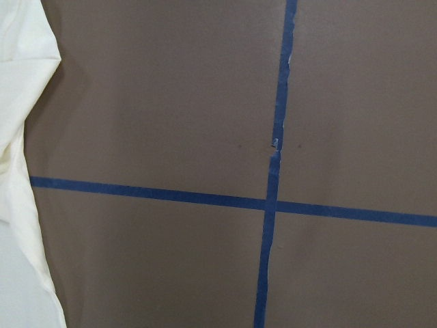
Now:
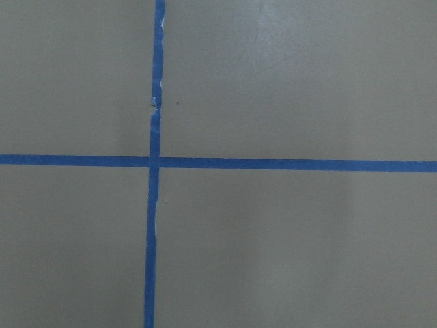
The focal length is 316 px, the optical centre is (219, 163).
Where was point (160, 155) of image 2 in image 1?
[277, 199]
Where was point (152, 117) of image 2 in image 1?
[271, 158]
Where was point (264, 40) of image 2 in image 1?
[396, 87]
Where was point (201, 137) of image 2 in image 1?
[321, 184]
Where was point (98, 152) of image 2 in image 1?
[213, 189]
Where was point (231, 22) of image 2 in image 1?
[362, 64]
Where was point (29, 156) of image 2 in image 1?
[140, 187]
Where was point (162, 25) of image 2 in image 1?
[288, 62]
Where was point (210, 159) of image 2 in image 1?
[330, 207]
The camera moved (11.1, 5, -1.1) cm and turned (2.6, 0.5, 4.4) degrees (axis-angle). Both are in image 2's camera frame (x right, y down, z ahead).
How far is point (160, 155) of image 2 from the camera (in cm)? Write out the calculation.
Same point in image 1: (277, 199)
Lens distortion: small
Without the rotation = (277, 199) rotated by (-2.6, -0.5, -4.4) degrees = (278, 209)
Disparity in x = 278 − 160 = 118 px
Pixels from centre = 278 − 219 = 59 px
Depth = (focal length × move right − pixels from centre × move ahead) / disparity = (316 × 11.1 − 59 × (-1.1)) / 118 = (3507.6 − (-64.9)) / 118 = 3572.5 / 118 = 30.3 cm
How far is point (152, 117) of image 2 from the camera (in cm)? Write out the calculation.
Same point in image 1: (271, 158)
Lens distortion: small
Without the rotation = (271, 158) rotated by (-2.6, -0.5, -4.4) degrees = (268, 168)
Disparity in x = 268 − 152 = 116 px
Pixels from centre = 268 − 219 = 49 px
Depth = (focal length × move right − pixels from centre × move ahead) / disparity = (316 × 11.1 − 49 × (-1.1)) / 116 = (3507.6 − (-53.9)) / 116 = 3561.5 / 116 = 30.7 cm
